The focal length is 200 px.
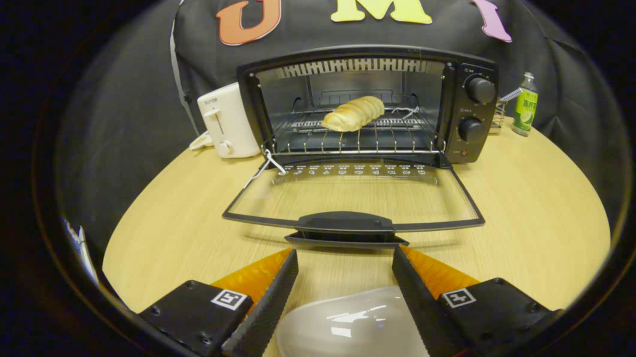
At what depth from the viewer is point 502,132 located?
11.71 inches

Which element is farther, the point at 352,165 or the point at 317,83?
the point at 317,83

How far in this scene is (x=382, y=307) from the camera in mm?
124

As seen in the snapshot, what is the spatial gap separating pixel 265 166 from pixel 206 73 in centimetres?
72.3

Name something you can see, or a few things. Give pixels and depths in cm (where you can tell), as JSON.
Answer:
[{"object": "toaster oven", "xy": [370, 107]}, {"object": "door", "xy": [352, 197], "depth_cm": 23.0}]

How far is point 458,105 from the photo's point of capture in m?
0.170

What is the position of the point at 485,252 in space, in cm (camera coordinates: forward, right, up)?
(13.0, 16.6, -8.8)

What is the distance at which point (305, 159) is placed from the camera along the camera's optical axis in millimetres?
276

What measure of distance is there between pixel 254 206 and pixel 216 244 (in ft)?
0.270

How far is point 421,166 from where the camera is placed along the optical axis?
241 mm

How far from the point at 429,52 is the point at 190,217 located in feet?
1.383

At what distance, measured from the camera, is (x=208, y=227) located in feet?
0.813

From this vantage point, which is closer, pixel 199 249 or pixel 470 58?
pixel 470 58

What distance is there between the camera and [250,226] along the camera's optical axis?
23.2 cm

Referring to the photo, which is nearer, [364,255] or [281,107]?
[364,255]

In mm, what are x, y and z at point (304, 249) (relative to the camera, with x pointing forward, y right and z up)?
(192, -16, -84)

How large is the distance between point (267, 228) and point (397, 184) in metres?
0.171

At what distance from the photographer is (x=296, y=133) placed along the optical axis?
0.319 meters
